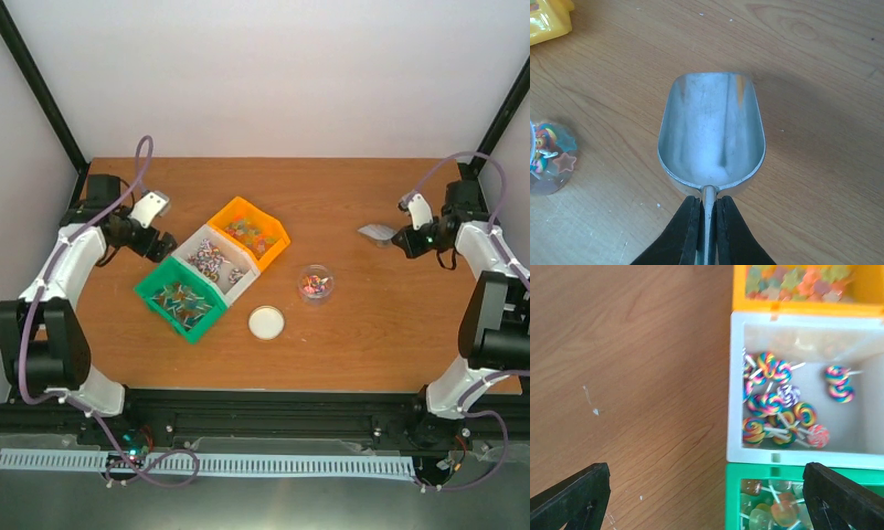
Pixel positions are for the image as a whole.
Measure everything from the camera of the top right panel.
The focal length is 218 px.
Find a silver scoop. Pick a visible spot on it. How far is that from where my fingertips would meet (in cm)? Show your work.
Where the fingertips would meet: pixel (709, 208), depth ≈ 9.5 cm
Silver scoop: pixel (711, 132), depth ≈ 13.8 cm
Forward = object depth - fingertip depth = 13.8 - 9.5 = 4.3 cm
Right of the fingertips ≈ 0.2 cm
Down from the fingertips ≈ -3.3 cm
Distance = √(forward² + right² + down²) = √(4.3² + 0.2² + (-3.3)²) = 5.4 cm
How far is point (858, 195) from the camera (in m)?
0.184
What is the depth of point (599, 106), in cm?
24.0
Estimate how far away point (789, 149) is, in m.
0.201
